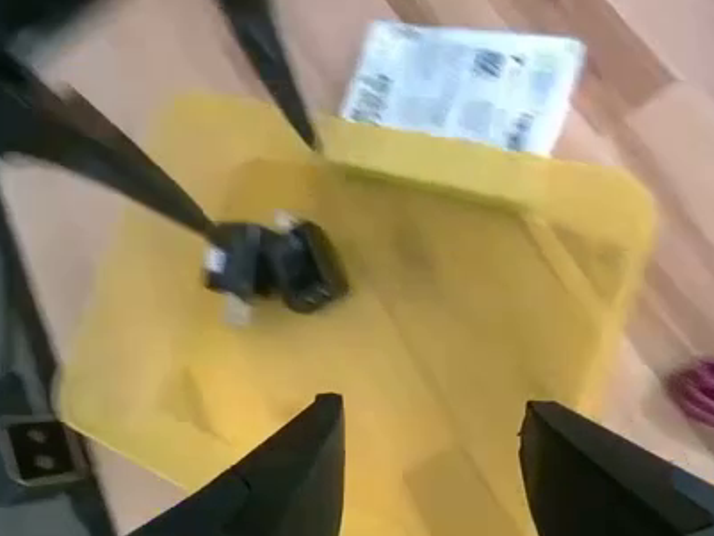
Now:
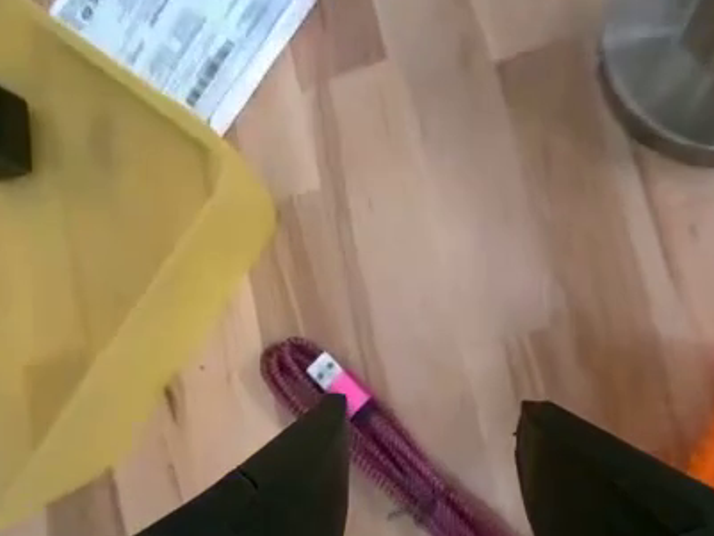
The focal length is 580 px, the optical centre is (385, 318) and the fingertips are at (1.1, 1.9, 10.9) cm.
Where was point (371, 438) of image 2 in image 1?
out of view
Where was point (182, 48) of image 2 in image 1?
[477, 135]
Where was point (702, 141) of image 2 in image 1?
out of view
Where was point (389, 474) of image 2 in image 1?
out of view
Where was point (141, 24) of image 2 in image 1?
[430, 127]
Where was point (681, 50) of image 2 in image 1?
out of view
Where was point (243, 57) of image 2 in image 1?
[543, 123]
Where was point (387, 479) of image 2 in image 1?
out of view
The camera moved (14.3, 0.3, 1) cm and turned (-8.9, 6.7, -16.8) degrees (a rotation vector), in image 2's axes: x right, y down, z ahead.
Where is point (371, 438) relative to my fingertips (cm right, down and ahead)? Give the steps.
Match in image 1: out of view, so can't triangulate
Depth ≈ 24.2 cm
Right of the camera = (x - centre x) × depth / focal length = (371 - 385) × 24.2 / 580 = -0.6 cm
Down from the camera = (y - centre y) × depth / focal length = (438 - 318) × 24.2 / 580 = 5.0 cm
From the fingertips = (right, down, depth) - fingertips = (-0.6, 5.0, 24.2) - (1.1, 1.9, 10.9) = (-1.7, 3.1, 13.3) cm
Would closing now pinch that exact spot? no
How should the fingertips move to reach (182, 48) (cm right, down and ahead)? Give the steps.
Match in image 1: (477, 135)
Lens distortion: small
Without the rotation = (477, 135) rotated by (8.9, -6.7, 16.8) degrees = (477, 62)
Parallax in x = 477 - 182 = 295 px
Pixels from centre = 477 - 385 = 92 px
Depth = (focal length × move right - pixels from centre × move ahead) / parallax = (580 × 14.3 - 92 × 1) / 295 = (8294 - 92) / 295 = 8202 / 295 = 27.8 cm
Right of the camera = (x - centre x) × depth / focal length = (182 - 385) × 27.8 / 580 = -9.7 cm
Down from the camera = (y - centre y) × depth / focal length = (48 - 318) × 27.8 / 580 = -12.9 cm
From the fingertips = (right, down, depth) - fingertips = (-9.7, -12.9, 27.8) - (1.1, 1.9, 10.9) = (-10.8, -14.8, 16.9) cm
Would closing now pinch that exact spot? no
